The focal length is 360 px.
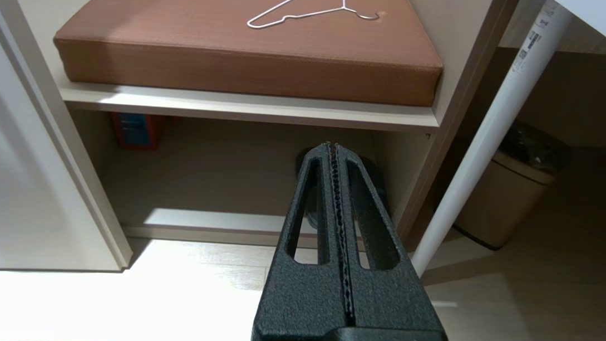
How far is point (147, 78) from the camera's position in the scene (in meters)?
0.656

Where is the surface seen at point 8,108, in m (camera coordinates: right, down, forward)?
(-0.448, -0.094, 0.532)

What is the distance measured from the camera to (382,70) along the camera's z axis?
0.643m

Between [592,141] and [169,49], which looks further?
[592,141]

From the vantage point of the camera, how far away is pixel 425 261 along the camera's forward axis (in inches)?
31.10

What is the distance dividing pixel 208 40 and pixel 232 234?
488mm

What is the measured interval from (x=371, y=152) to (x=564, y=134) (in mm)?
758

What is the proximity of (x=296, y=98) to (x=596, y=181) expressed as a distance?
112.3 centimetres

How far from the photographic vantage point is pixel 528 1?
0.497 meters

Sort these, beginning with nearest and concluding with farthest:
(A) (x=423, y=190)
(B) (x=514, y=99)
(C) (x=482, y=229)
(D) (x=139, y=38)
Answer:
(B) (x=514, y=99) → (D) (x=139, y=38) → (A) (x=423, y=190) → (C) (x=482, y=229)

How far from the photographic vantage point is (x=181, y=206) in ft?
3.082

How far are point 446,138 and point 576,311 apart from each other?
606 millimetres

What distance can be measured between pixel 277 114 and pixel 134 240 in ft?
1.826

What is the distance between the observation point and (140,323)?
779mm

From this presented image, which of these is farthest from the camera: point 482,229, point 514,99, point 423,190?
point 482,229

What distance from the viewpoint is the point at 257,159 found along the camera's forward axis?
3.533ft

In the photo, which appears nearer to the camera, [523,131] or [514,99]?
[514,99]

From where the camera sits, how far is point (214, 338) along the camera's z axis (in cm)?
77.5

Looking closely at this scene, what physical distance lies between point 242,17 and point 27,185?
51.0cm

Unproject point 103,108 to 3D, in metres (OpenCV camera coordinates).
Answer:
(-0.359, -0.111, 0.637)

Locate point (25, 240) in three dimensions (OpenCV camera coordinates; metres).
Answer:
(-0.600, 0.152, 0.755)

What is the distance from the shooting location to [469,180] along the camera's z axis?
0.614 meters

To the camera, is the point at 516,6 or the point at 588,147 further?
the point at 588,147
